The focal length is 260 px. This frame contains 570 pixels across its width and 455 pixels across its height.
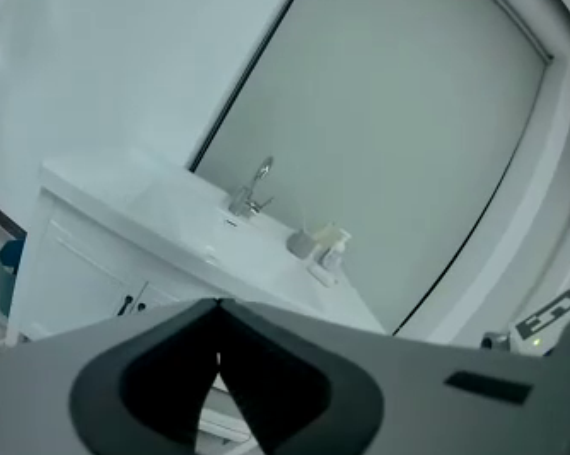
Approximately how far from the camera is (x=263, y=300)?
58.7cm

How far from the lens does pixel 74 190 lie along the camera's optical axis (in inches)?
16.13

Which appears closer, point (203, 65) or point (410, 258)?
point (203, 65)

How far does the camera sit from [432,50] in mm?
1067

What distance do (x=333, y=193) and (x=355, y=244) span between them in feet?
0.971

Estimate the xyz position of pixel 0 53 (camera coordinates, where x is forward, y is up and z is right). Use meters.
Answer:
(0.548, 0.788, -1.305)

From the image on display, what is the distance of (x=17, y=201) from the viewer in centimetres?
83.1

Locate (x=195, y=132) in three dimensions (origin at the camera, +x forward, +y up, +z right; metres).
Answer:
(0.869, 0.355, -0.326)

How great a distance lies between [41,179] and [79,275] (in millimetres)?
265

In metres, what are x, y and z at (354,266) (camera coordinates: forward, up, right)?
(1.375, -0.203, 0.356)

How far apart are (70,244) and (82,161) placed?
0.224 m

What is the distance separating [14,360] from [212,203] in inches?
35.77

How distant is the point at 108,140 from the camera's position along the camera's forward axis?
82.0 centimetres

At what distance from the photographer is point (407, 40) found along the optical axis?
1.030 m

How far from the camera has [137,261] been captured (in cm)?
52.6

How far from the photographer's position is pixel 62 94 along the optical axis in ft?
2.327

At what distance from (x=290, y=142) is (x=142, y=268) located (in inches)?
32.18

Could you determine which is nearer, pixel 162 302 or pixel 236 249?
pixel 162 302

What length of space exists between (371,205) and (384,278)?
438 mm

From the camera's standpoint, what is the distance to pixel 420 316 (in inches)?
62.35

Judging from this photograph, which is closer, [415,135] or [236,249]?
[236,249]
